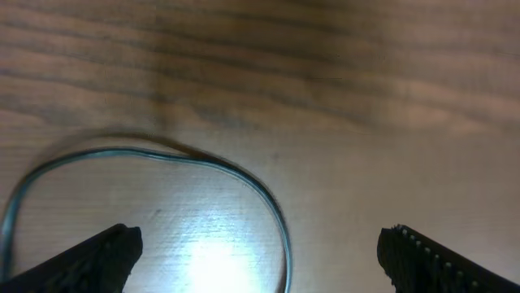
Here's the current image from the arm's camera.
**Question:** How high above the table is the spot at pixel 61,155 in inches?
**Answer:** 0.0

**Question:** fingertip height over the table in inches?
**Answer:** 2.7

